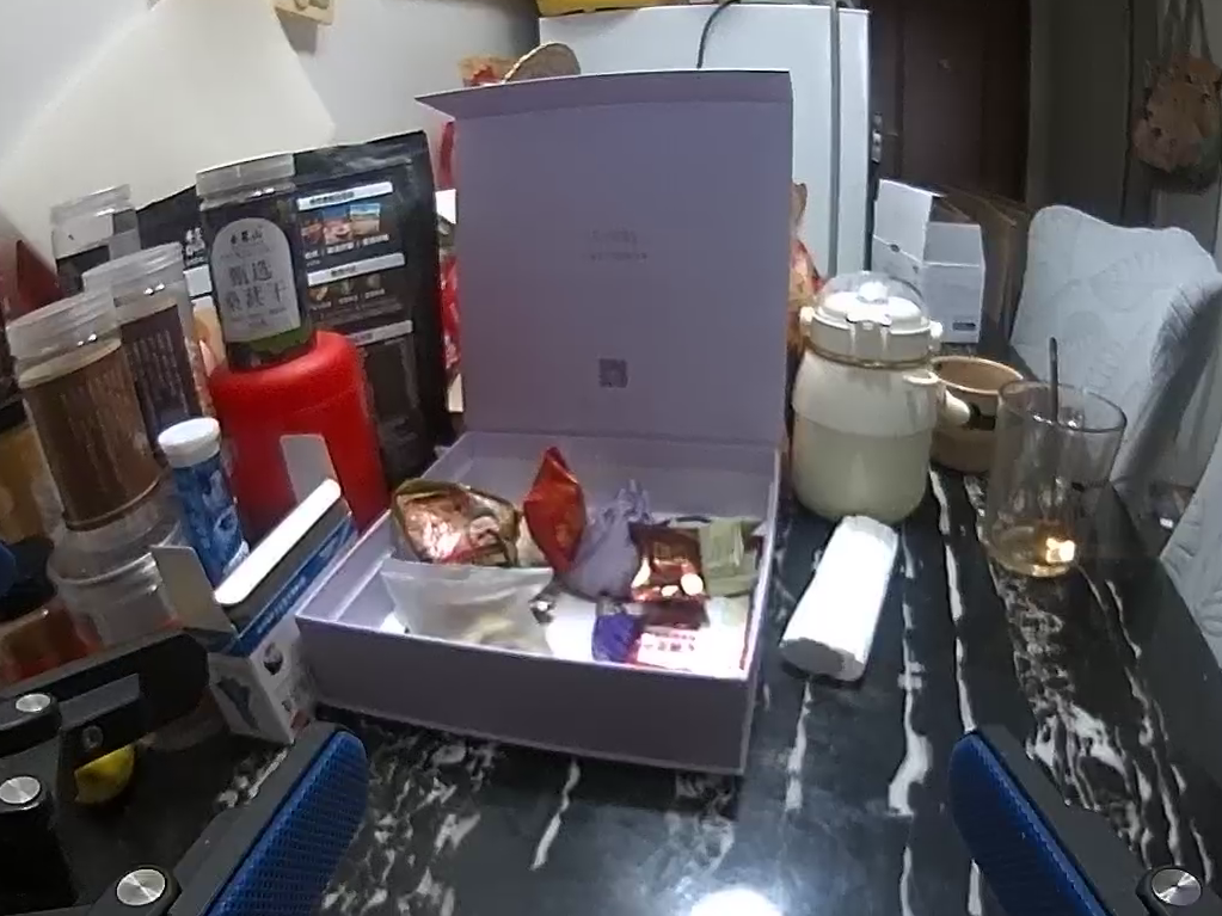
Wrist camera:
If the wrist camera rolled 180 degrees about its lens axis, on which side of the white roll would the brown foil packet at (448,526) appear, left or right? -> Right.
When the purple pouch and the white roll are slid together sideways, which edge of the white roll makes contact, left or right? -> Left.
